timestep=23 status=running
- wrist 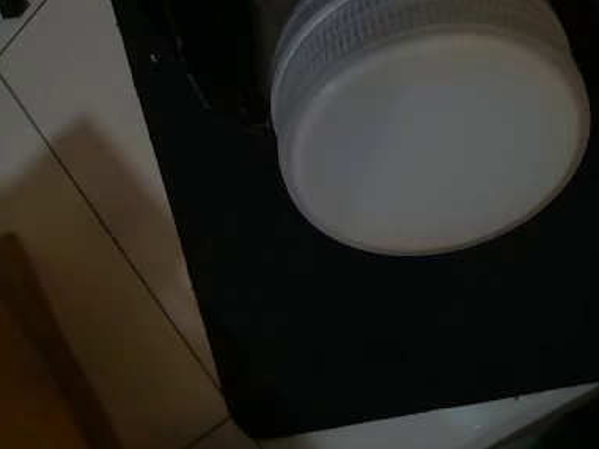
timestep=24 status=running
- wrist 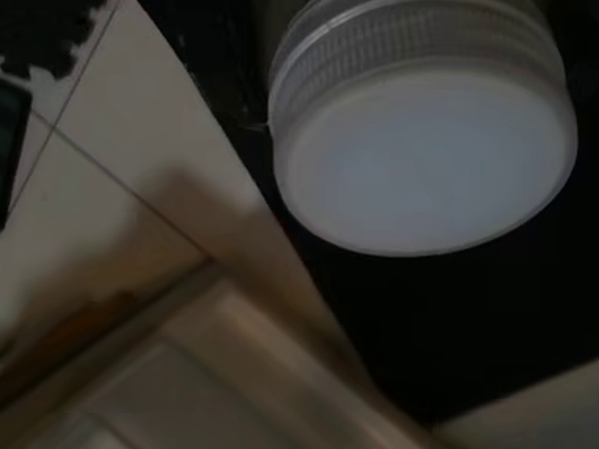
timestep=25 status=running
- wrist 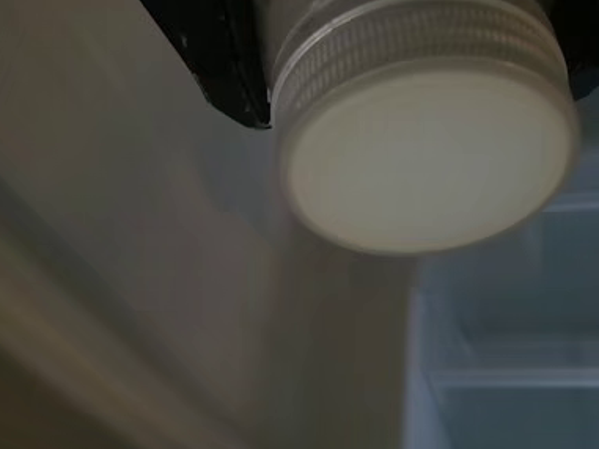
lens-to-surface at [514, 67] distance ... 6.1 centimeters
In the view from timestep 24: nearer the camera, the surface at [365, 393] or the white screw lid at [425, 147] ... the white screw lid at [425, 147]
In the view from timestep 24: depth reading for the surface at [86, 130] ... 78.7 centimeters
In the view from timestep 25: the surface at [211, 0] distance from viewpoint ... 7.0 centimeters
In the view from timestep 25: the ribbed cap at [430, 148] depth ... 6.8 centimeters
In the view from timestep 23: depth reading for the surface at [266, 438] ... 75.1 centimeters
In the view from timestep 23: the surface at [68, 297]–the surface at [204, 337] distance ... 20.1 centimeters
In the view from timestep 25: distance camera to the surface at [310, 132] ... 6.7 centimeters
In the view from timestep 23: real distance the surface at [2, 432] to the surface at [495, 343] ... 48.7 centimeters
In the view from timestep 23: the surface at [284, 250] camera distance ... 70.7 centimeters
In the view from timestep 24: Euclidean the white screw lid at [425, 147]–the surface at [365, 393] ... 67.9 centimeters
